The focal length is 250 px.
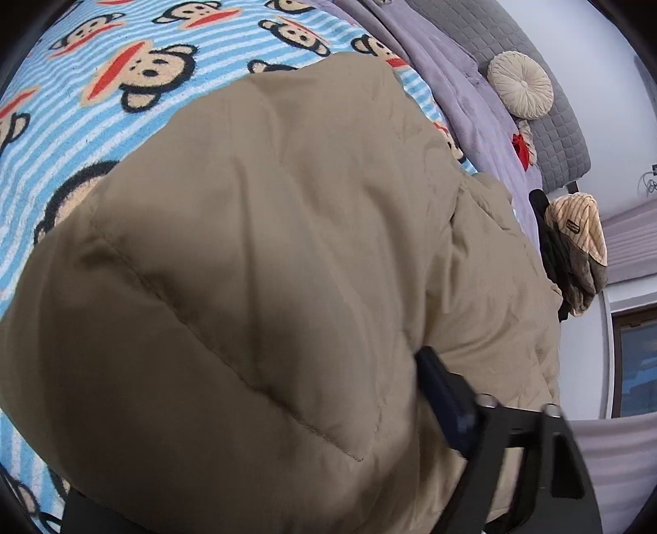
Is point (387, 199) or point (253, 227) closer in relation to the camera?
point (253, 227)

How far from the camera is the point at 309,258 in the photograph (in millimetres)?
68

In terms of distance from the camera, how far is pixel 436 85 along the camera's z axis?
1.009 ft

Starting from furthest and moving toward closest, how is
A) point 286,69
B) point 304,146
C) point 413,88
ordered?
point 413,88, point 286,69, point 304,146

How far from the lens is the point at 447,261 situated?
0.106 meters

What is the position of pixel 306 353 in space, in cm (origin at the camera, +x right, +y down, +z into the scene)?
(-0.6, 1.8, 6.2)

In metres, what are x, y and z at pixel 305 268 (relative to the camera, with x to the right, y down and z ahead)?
(-0.007, -0.003, 0.066)

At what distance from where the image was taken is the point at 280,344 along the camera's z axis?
2.36 inches

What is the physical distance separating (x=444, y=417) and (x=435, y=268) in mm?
63

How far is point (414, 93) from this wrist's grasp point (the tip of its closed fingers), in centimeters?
31.2

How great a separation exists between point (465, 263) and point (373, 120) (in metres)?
0.079

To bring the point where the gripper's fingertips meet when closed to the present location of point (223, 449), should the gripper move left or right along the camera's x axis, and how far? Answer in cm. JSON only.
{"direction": "left", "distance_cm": 2.6}

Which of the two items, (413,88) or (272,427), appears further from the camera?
(413,88)

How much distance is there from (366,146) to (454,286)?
7.1 centimetres

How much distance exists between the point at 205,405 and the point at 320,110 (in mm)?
106

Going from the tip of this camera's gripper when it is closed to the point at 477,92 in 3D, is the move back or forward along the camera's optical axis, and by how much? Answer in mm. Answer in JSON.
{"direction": "forward", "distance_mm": 393}

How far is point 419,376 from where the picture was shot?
90mm

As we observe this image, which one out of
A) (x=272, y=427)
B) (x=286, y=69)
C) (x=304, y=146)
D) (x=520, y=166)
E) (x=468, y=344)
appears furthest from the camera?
(x=520, y=166)

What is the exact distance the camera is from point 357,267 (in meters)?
0.079

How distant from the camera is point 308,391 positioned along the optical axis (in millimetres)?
61

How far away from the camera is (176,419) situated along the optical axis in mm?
44

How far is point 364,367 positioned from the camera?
0.071 meters

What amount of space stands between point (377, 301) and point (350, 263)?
0.015 metres

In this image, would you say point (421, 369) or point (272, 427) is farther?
point (421, 369)

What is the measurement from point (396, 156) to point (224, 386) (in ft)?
0.349

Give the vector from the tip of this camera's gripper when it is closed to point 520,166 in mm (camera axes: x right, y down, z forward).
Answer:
(611, -404, 459)

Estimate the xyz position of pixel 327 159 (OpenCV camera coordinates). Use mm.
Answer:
(-1, -43, 82)
